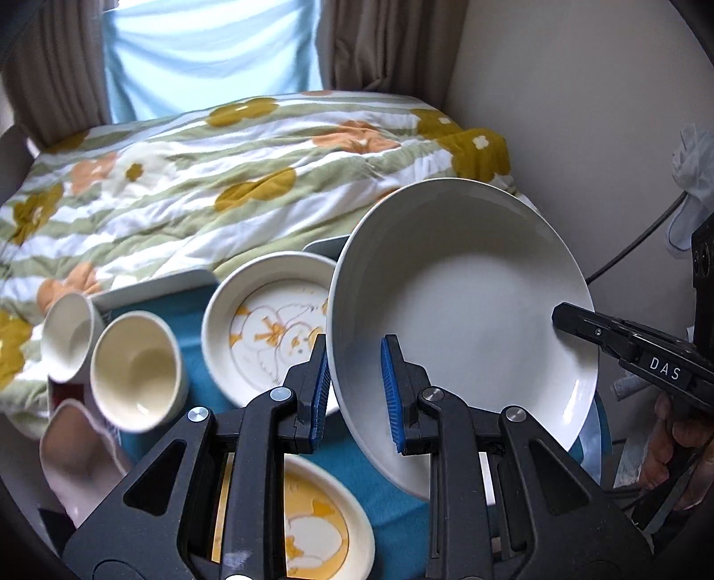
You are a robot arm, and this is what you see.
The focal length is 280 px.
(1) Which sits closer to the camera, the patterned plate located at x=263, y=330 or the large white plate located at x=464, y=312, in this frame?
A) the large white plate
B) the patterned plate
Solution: A
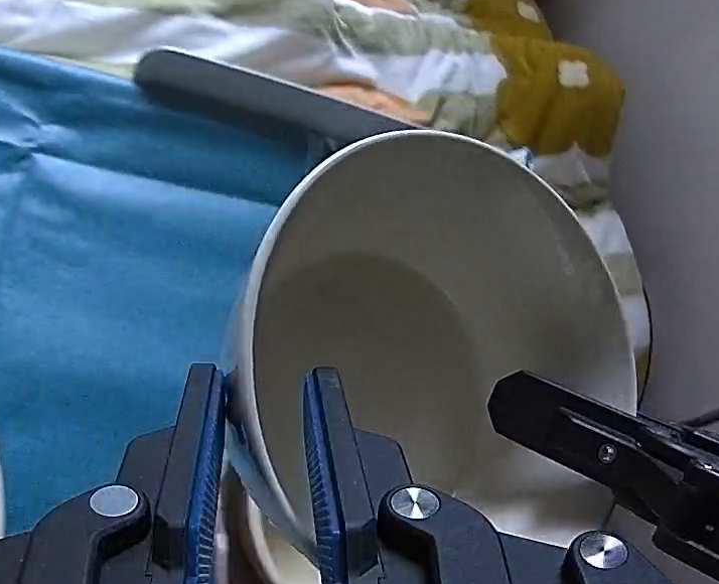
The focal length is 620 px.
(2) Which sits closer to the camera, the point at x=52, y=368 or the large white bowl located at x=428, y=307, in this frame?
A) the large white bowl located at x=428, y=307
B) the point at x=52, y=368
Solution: A
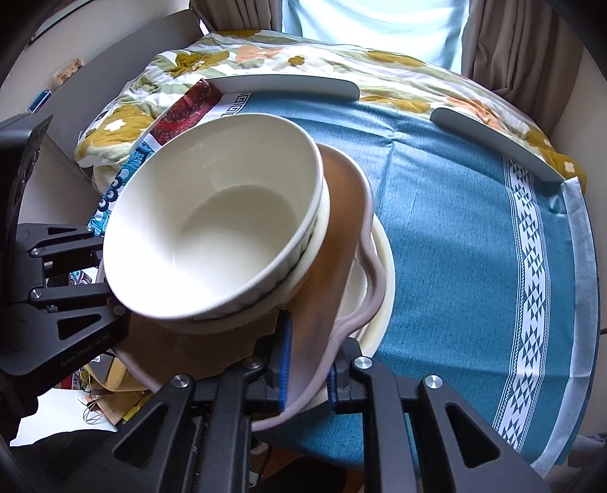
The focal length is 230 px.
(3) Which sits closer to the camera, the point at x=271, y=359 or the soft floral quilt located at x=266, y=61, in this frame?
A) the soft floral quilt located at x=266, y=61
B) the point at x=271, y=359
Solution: B
